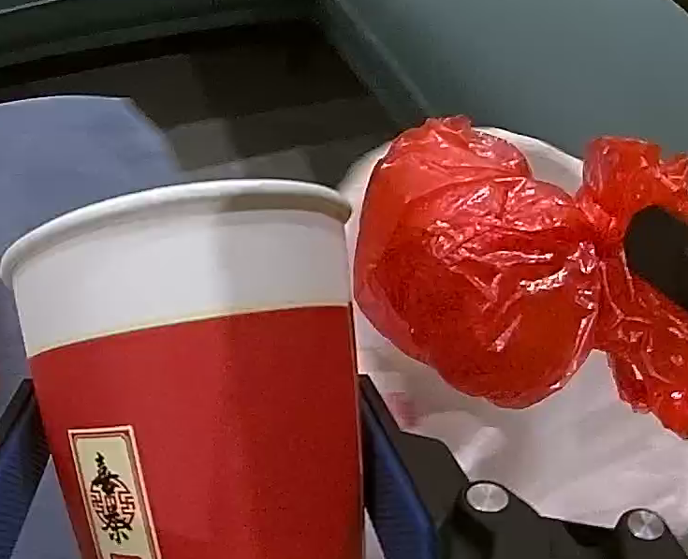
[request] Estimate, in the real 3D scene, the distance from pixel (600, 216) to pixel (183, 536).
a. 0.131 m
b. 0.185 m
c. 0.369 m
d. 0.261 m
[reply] a
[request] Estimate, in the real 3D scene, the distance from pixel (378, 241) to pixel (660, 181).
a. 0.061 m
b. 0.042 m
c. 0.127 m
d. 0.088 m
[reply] d
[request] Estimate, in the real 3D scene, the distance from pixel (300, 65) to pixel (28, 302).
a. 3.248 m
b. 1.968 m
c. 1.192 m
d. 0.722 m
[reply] c
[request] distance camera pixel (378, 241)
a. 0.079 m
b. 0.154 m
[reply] b
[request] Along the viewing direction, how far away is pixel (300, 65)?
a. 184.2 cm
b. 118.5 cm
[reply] b
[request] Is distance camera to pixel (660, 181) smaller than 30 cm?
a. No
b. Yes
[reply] b
